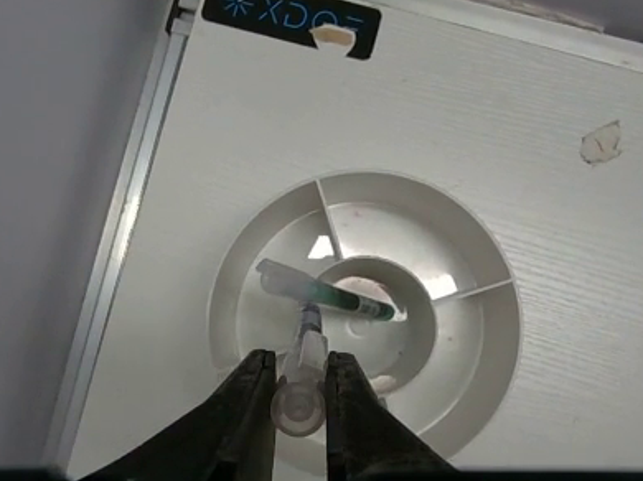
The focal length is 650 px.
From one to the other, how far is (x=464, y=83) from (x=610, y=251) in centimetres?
13.8

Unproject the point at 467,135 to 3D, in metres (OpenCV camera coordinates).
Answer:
(0.091, -0.064, 0.407)

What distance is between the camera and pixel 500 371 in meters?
0.310

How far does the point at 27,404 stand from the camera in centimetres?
39.4

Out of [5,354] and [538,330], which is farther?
[538,330]

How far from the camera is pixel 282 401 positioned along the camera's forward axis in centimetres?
12.9

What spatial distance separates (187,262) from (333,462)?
331mm

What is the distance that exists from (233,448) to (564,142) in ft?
1.210

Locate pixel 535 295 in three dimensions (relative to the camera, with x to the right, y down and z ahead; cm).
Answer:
(13.1, 3.4, 39.4)

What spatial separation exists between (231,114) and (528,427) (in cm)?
26.6

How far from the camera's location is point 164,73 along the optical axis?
43.4 centimetres

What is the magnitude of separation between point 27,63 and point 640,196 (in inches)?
13.95

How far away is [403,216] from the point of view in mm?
336

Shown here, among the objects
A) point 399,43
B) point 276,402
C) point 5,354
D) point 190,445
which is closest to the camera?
point 190,445

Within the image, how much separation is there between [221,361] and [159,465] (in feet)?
0.750

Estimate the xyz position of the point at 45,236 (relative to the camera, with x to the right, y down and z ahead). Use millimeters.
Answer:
(-161, -2, 379)

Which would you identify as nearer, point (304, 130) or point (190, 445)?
point (190, 445)

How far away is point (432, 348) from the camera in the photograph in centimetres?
30.2

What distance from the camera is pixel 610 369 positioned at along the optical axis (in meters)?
0.387

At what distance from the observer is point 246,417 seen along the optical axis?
9.9 centimetres

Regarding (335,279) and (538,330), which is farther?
(538,330)

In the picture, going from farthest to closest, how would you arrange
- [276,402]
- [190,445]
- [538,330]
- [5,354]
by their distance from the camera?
[538,330], [5,354], [276,402], [190,445]

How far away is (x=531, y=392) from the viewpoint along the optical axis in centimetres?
38.6
